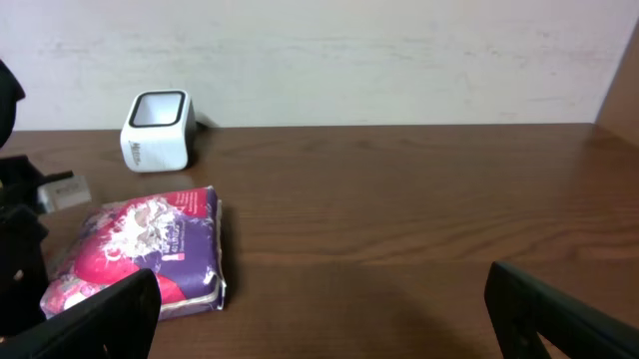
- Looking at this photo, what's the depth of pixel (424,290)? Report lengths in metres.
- 0.289 metres
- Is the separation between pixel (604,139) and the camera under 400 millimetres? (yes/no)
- no
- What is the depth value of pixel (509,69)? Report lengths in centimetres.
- 56.6 centimetres
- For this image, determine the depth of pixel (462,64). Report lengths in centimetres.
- 56.1 centimetres
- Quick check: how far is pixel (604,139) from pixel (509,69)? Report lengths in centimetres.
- 20.0 centimetres
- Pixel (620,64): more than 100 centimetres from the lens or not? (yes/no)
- no
